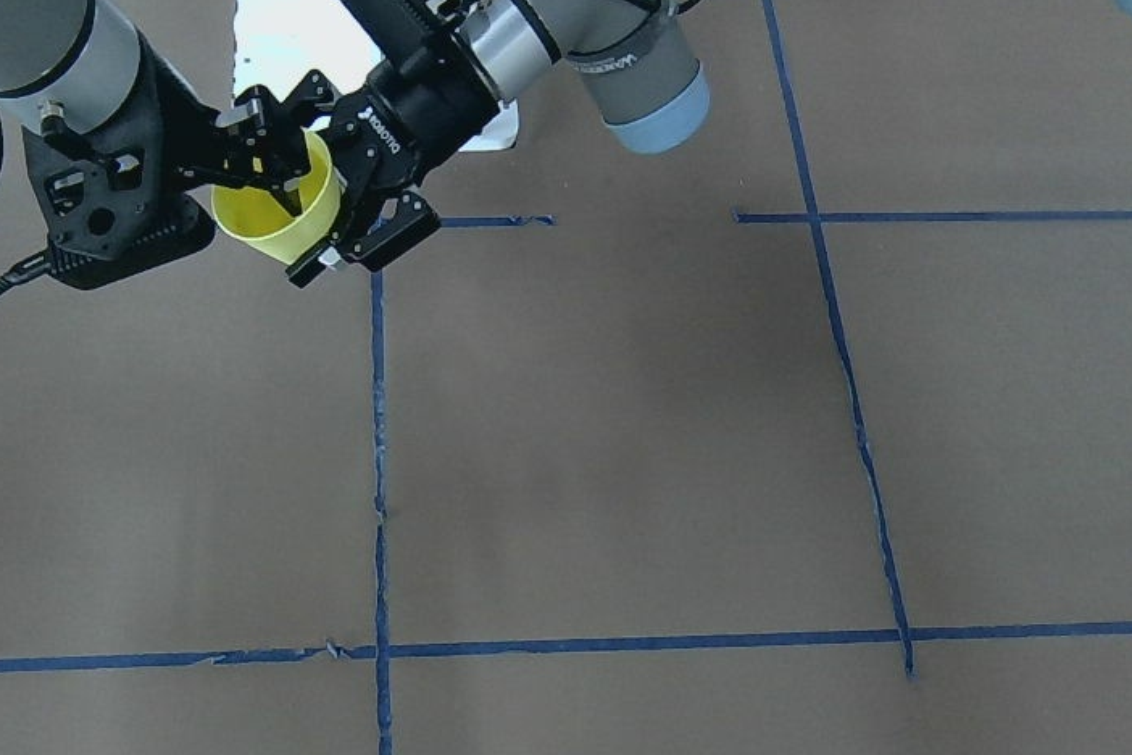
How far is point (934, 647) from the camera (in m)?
0.85
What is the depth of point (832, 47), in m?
1.12
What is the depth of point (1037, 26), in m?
1.13
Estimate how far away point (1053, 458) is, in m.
0.93
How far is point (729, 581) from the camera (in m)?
0.87
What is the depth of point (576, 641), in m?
0.84
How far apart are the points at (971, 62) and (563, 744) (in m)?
0.82
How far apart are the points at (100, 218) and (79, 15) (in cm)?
9.3
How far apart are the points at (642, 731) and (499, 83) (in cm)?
46.0
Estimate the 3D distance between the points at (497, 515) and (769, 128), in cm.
49.0
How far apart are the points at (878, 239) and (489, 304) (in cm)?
36.4
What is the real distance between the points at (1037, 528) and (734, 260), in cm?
34.1
